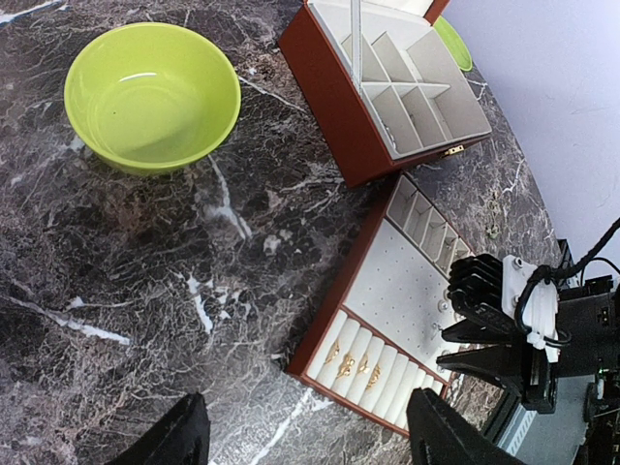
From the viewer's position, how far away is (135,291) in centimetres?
19.2

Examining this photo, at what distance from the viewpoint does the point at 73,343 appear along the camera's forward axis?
16.3cm

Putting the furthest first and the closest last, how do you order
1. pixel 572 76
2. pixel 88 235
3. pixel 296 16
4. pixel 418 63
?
pixel 572 76, pixel 418 63, pixel 296 16, pixel 88 235

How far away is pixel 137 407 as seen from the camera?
0.172 m

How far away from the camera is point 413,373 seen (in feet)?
0.847

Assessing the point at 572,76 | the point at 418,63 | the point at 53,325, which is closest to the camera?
the point at 53,325

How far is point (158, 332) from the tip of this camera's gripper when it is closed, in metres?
0.137

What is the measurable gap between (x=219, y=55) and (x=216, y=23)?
109mm

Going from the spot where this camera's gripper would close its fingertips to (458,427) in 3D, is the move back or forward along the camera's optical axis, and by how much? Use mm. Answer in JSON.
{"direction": "back", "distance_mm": 28}

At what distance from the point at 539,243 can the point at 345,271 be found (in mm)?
486

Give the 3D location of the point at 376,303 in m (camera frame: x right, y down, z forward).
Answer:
(0.059, 0.055, 0.254)

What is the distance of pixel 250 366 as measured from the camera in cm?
21.7

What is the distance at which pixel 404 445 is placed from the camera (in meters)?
0.263

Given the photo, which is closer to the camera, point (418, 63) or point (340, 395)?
point (340, 395)

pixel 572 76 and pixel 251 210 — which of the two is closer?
pixel 251 210

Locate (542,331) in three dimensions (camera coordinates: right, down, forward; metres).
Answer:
(0.161, 0.065, 0.175)

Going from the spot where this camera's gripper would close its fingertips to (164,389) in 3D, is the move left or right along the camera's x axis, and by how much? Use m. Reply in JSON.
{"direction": "left", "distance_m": 0.090}

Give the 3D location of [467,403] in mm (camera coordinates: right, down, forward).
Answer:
(193, 197, 319)

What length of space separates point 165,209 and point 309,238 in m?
0.114

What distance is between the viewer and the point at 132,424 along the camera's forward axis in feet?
0.549

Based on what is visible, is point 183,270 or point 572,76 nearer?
point 183,270

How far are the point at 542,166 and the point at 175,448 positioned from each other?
82.6 centimetres

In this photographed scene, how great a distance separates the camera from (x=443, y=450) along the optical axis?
0.061 m

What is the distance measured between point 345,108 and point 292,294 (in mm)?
158

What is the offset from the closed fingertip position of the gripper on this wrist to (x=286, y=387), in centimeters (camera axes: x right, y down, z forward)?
(-1.4, 5.9, 13.3)

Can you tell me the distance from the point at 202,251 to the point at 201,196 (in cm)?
4.0

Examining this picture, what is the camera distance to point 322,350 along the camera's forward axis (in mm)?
223
